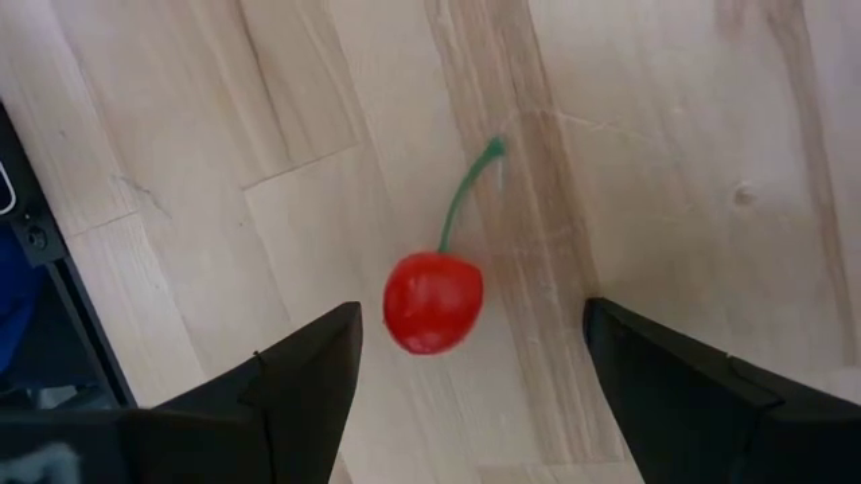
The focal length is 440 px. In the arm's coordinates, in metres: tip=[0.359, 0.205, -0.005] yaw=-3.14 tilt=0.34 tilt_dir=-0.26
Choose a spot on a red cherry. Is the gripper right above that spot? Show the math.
Red cherry: pixel (431, 301)
Spot straight below the gripper: (474, 317)
Gap right in the image ≈ -0.006 m
Gap up in the image ≈ 0.009 m
Image right, in the arm's axes = (cos(yaw), sin(yaw)) = (cos(-3.14), sin(-3.14)) = (-1.000, -0.002)
Image up, in the arm's axes = (-sin(yaw), cos(yaw)) = (0.002, -1.000)
Move = gap right * image right + gap up * image up = -0.006 * (-1.000, -0.002) + 0.009 * (0.002, -1.000) = (0.006, -0.009) m
Goal = tip + move = (0.359, 0.205) + (0.006, -0.009) = (0.365, 0.196) m
Distance to move = sqrt(0.006^2 + (-0.009)^2) = 0.011 m
Lined up (within 0.02 m)? 0.011 < 0.02, so yes
